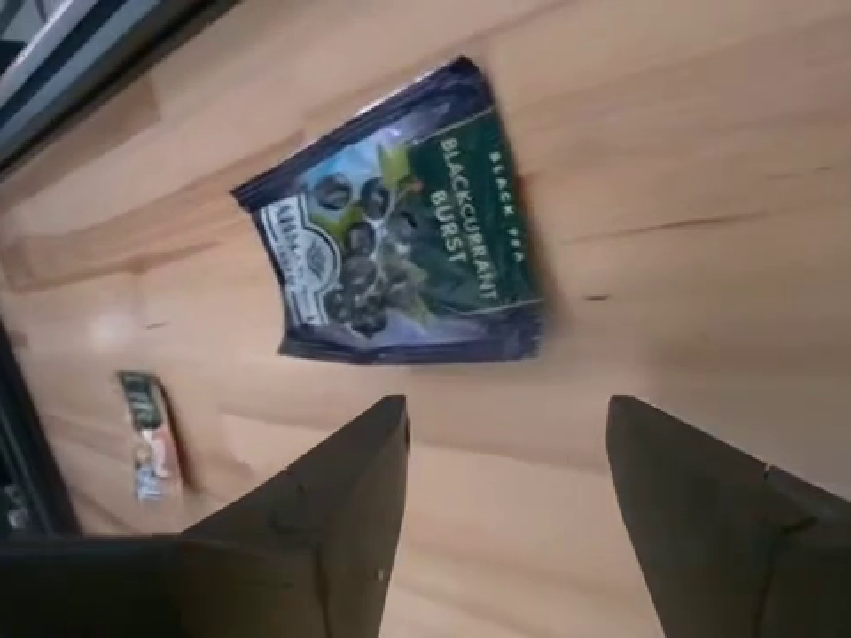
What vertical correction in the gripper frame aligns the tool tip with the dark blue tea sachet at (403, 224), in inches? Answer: 1.2 inches up.
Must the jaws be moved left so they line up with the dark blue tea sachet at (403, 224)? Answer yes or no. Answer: Yes.
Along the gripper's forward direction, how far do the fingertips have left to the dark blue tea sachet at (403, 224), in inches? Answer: 1.5 inches.
